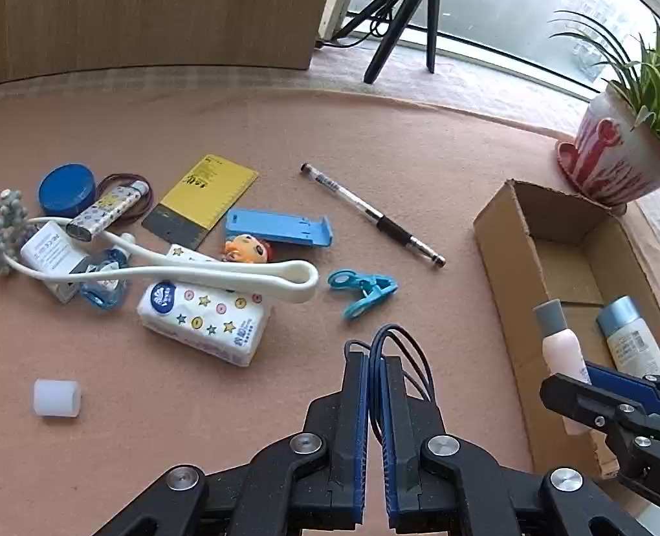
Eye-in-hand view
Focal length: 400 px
Operator: Depth reading at the white cap @ <56, 397>?
1: 18.3 centimetres
2: 11.3 centimetres
Robot: 1
Operator: Depth reading at the tissue pack @ <205, 323>?
1: 22.0 centimetres
2: 34.9 centimetres
Robot: 1
Operator: Depth reading at the yellow ruler @ <205, 201>?
1: 15.7 centimetres
2: 29.7 centimetres
Robot: 2
Operator: Depth reading at the spot at pixel <598, 90>?
1: 22.3 centimetres
2: 11.9 centimetres
3: 41.7 centimetres
4: 77.9 centimetres
Robot: 4
Operator: Depth reading at the white massager @ <145, 271>?
1: 22.1 centimetres
2: 46.5 centimetres
3: 97.9 centimetres
4: 10.5 centimetres
Robot: 1
